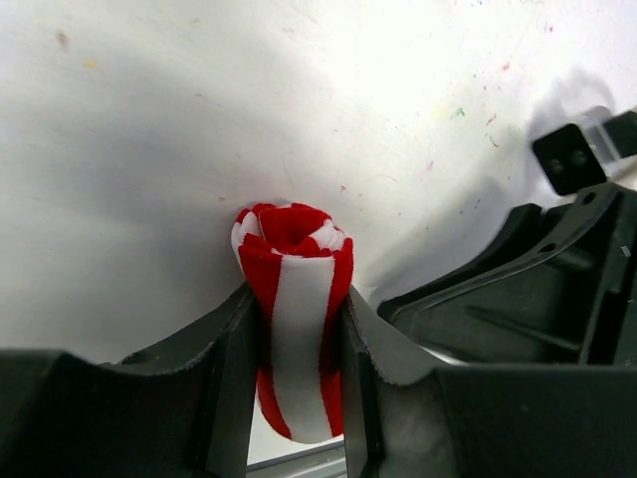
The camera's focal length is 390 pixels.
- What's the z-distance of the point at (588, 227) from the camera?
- Depth: 17.2 centimeters.
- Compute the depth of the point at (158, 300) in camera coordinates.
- About 13.8 centimeters.
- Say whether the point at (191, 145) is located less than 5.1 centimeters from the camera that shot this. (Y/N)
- N.
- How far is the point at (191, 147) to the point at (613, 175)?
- About 22.5 centimeters, straight-line.
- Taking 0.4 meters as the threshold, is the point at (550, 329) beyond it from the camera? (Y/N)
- N.
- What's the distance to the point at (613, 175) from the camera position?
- Maybe 21.5 centimeters.
